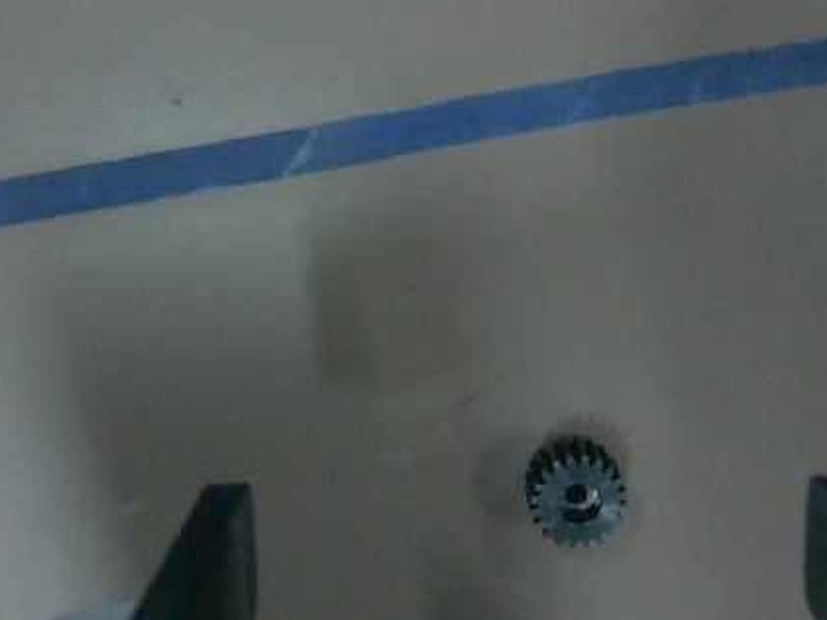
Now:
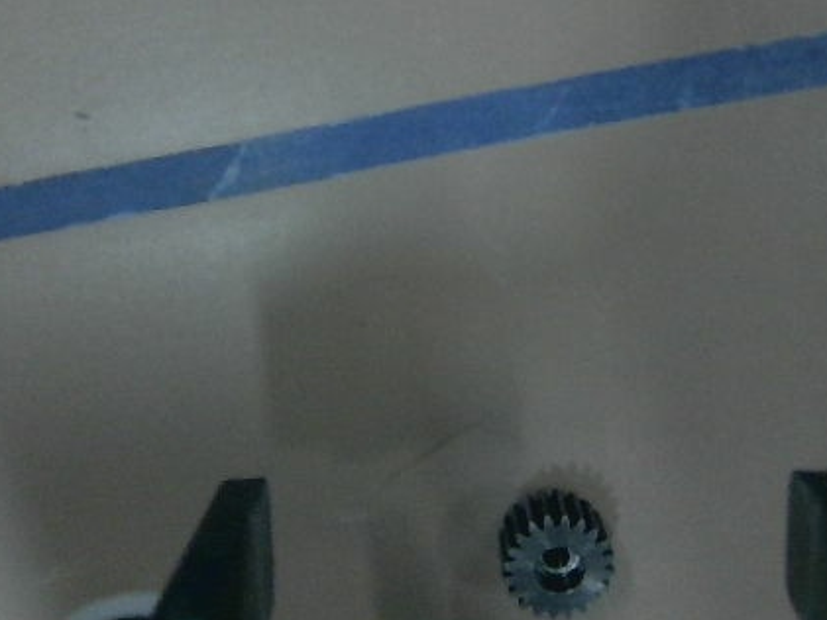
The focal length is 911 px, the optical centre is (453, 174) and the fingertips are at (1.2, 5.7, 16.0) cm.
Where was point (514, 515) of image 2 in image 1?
[539, 458]
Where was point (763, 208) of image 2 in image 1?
[760, 192]
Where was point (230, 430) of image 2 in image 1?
[292, 379]
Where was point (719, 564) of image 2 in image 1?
[718, 504]
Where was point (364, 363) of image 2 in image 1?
[410, 323]
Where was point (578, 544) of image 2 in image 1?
[596, 481]
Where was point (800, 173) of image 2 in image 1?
[793, 162]
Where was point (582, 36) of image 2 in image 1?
[608, 38]
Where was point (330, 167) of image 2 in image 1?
[389, 150]
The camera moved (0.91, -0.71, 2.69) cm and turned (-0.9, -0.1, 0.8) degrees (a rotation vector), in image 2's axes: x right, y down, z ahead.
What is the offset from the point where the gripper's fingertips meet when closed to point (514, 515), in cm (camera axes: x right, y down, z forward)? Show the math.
In image 1: (539, 458)
Lens distortion: small
Without the rotation = (539, 458) rotated by (0.9, 0.1, -0.8) degrees = (544, 441)
Disparity in y = 441 - 515 = -74 px
Pixels from centre = 441 - 174 = 267 px
Depth = (focal length * move down - pixels from centre * move ahead) / disparity = (911 * (-0.71) - 267 * 2.69) / (-74) = (-646.81 - 718.23) / (-74) = -1365.04 / (-74) = 18.4 cm
Right of the camera = (x - centre x) * depth / focal length = (514 - 453) * 18.4 / 911 = 1.2 cm
Down from the camera = (y - centre y) * depth / focal length = (515 - 174) * 18.4 / 911 = 6.9 cm
Offset = (right, down, depth) - fingertips = (1.2, 6.9, 18.4) - (1.2, 5.7, 16.0) = (0.0, 1.2, 2.4) cm
Between the fingers? no
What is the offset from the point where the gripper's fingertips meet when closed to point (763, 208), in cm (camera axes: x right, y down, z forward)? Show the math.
In image 1: (760, 192)
Lens distortion: small
Without the rotation = (760, 192) rotated by (0.9, 0.1, -0.8) degrees = (762, 173)
Disparity in y = 173 - 208 = -35 px
Pixels from centre = 173 - 174 = -1 px
Depth = (focal length * move down - pixels from centre * move ahead) / disparity = (911 * (-0.71) - (-1) * 2.69) / (-35) = (-646.81 - (-2.69)) / (-35) = -644.12 / (-35) = 18.4 cm
Right of the camera = (x - centre x) * depth / focal length = (763 - 453) * 18.4 / 911 = 6.3 cm
Down from the camera = (y - centre y) * depth / focal length = (208 - 174) * 18.4 / 911 = 0.7 cm
Offset = (right, down, depth) - fingertips = (6.3, 0.7, 18.4) - (1.2, 5.7, 16.0) = (5.1, -5.0, 2.4) cm
Between the fingers? no
